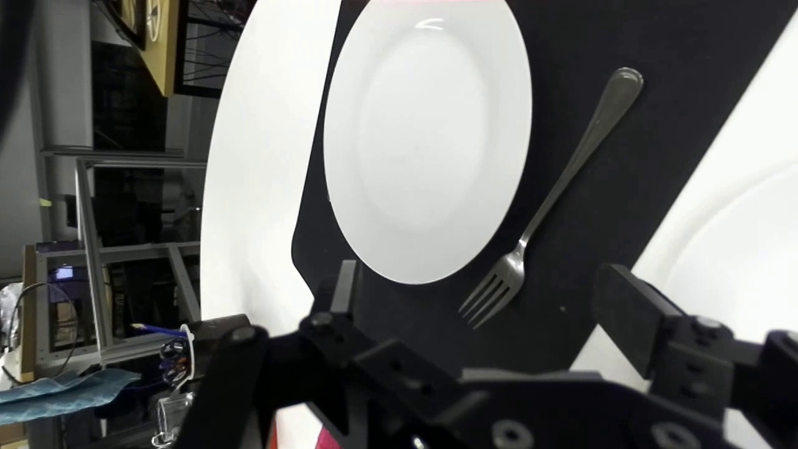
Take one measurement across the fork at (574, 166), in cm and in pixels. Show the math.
Real span ≈ 18.4 cm
Edge pixels: (476, 318), (637, 72)
Span in the image = √((637 - 476)² + (318 - 72)²) = 294 px
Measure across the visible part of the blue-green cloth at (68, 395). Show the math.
Real span ≈ 13.1 cm
Edge pixels: (64, 373), (72, 412)
Span in the image = √((72 - 64)² + (412 - 373)²) = 40 px
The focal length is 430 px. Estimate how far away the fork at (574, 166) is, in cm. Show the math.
Distance from the camera = focal length · real span / span in the image = 430 · 18.4 / 294 = 26.9 cm
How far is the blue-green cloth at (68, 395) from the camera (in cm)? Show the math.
Distance from the camera = focal length · real span / span in the image = 430 · 13.1 / 40 = 140.8 cm
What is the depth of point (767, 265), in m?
0.186
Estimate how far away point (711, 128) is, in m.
0.199
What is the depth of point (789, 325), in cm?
18.2
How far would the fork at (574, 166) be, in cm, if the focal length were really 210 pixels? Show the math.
Distance from the camera = focal length · real span / span in the image = 210 · 18.4 / 294 = 13.1 cm
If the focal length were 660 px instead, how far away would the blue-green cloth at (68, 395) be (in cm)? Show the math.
Distance from the camera = focal length · real span / span in the image = 660 · 13.1 / 40 = 216.2 cm
